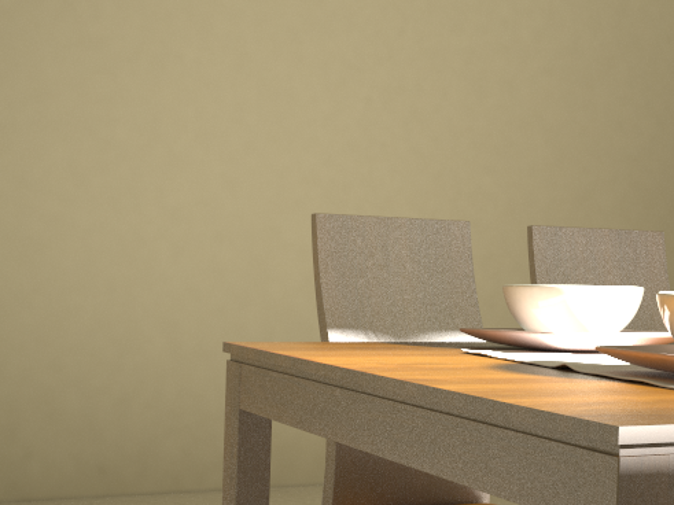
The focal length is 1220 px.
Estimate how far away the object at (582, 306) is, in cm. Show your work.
Opposite edges: (506, 303), (640, 303)
Physical size ≈ 22.6 cm
Apparent size = 640 - 506 = 134 px
Depth = focal length × physical size / apparent size = 1220 × 22.6 / 134 = 205.8 cm
